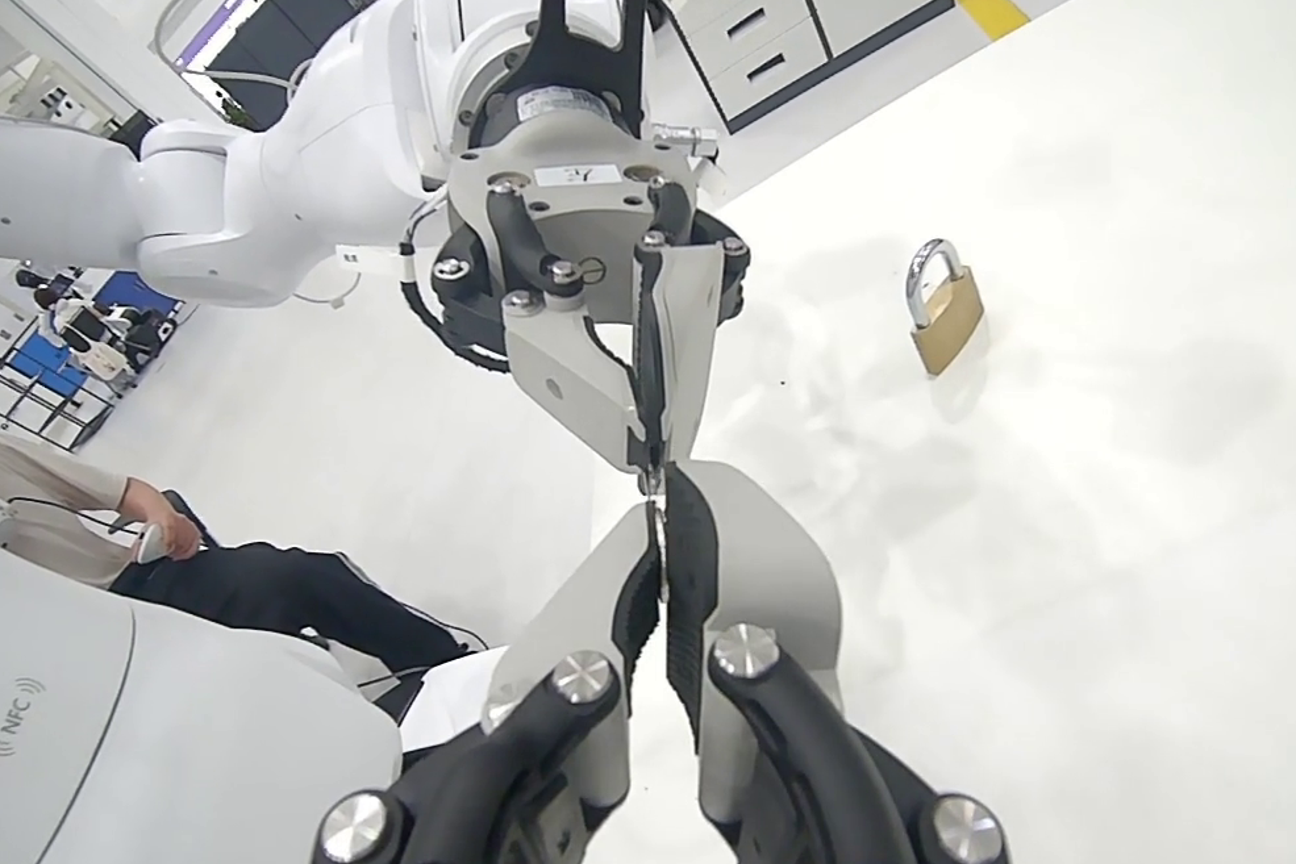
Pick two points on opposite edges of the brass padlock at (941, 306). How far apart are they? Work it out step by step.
Actual size ≈ 3.5 cm
Opposite edges: (909, 311), (980, 301)
Size in pixels = √((980 − 909)² + (311 − 301)²) = 72 px
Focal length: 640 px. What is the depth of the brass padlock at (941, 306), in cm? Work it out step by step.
Depth = focal length × actual size / size in pixels = 640 × 3.5 / 72 = 31.1 cm
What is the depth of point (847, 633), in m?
0.287
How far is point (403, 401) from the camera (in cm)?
242.6
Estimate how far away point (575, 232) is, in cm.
17.0
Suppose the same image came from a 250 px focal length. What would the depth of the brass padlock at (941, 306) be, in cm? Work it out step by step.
Depth = focal length × actual size / size in pixels = 250 × 3.5 / 72 = 12.2 cm
